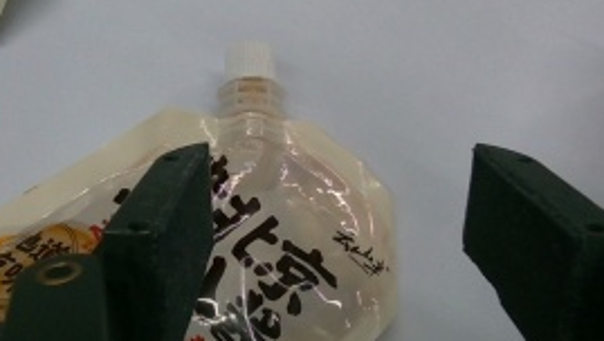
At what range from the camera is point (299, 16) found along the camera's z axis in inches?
7.77

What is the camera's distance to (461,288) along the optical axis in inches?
5.88

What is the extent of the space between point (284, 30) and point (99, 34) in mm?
69

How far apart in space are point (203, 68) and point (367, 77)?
62 mm

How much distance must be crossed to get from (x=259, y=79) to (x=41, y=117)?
7.3 cm

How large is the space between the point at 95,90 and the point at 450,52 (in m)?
0.138

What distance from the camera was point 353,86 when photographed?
183 mm

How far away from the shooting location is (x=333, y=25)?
0.649ft

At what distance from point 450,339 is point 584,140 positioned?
101mm

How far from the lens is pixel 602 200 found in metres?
0.174

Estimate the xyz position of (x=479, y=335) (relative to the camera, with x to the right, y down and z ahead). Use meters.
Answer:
(0.051, 0.047, 0.143)

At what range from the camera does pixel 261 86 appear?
17.0cm

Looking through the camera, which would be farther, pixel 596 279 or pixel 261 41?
pixel 261 41

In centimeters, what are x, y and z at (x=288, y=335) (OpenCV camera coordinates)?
(-0.4, 4.3, 12.9)

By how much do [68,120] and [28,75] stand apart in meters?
0.024

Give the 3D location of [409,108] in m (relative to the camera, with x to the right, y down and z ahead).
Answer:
(0.040, -0.023, 0.182)

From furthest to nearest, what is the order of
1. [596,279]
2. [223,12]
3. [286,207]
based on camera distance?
[223,12]
[286,207]
[596,279]

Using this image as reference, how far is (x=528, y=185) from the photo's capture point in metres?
0.078

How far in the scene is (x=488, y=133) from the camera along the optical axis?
7.16 inches

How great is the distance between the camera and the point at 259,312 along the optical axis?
12.9 cm

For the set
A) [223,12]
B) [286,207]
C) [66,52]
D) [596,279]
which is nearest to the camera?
[596,279]

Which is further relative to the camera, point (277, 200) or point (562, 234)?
point (277, 200)
